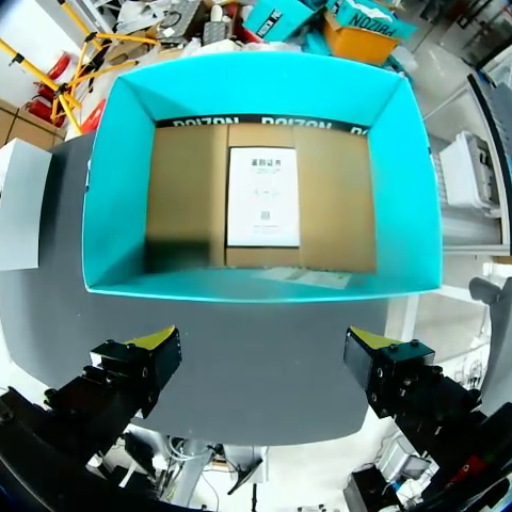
In the real world, how wide is the white card at (261, 180)? Tell me briefly. Answer: Around 4.3 inches across.
need distance the white card at (261, 180) to the teal box at (153, 96)
Tell me briefly. Answer: ~8.9 inches
Where along the depth axis is the shoebox at (290, 196), counting from the camera? Tell me briefly. Answer: Approximately 13.6 inches.
How far does the camera sit from the teal box at (153, 96)? Answer in a sentence. Answer: The depth is 9.8 inches.
From this vantage point, how far off is the white card at (261, 180)? Tell me briefly. Answer: About 13.6 inches.
